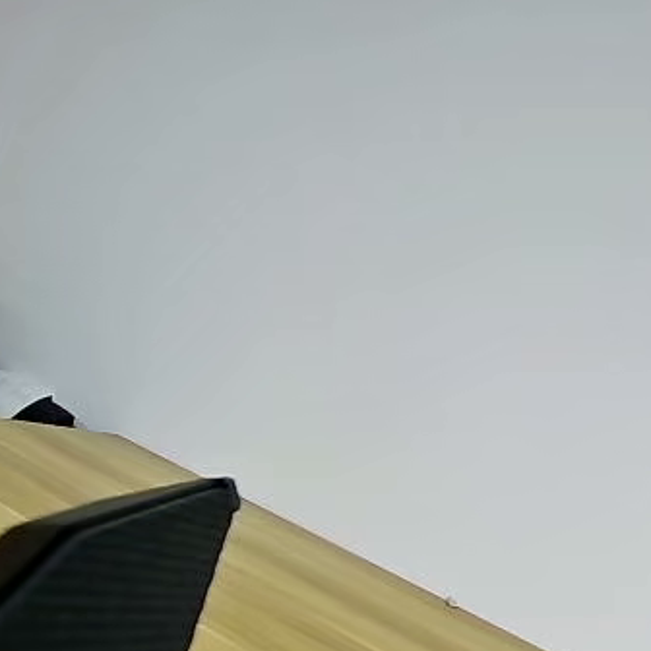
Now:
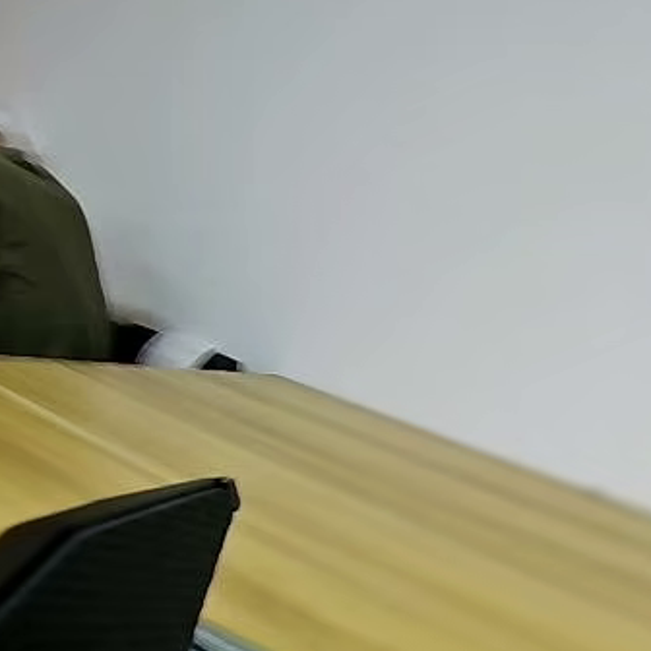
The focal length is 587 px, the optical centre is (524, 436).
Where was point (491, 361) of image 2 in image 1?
[361, 453]
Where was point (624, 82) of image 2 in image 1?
[521, 219]
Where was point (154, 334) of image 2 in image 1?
out of view
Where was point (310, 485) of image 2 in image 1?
hidden
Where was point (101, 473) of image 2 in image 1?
out of view
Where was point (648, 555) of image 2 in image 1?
out of view
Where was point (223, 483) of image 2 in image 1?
on the gripper
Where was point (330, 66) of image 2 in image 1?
[235, 139]
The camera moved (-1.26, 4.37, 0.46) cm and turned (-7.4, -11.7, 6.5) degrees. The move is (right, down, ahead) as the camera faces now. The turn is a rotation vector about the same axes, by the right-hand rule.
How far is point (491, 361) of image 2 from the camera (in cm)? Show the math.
Match in image 1: (361, 453)
Lens distortion: small
Corrected for the turn = (361, 453) rotated by (7.4, 11.7, -6.5) degrees = (483, 389)
Disparity in y = 389 - 361 = 28 px
Pixels from centre = 389 - 436 = -47 px
Depth = (focal length * move down - pixels from centre * move ahead) / disparity = (587 * 4.37 - (-47) * 0.46) / 28 = (2565.19 - (-21.62)) / 28 = 2586.81 / 28 = 92.4 cm
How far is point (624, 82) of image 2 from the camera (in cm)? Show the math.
Match in image 1: (521, 219)
Lens distortion: small
Corrected for the turn = (521, 219) rotated by (7.4, 11.7, -6.5) degrees = (614, 118)
Disparity in y = 118 - 82 = 36 px
Pixels from centre = 118 - 436 = -318 px
Depth = (focal length * move down - pixels from centre * move ahead) / disparity = (587 * 4.37 - (-318) * 0.46) / 36 = (2565.19 - (-146.28)) / 36 = 2711.47 / 36 = 75.3 cm
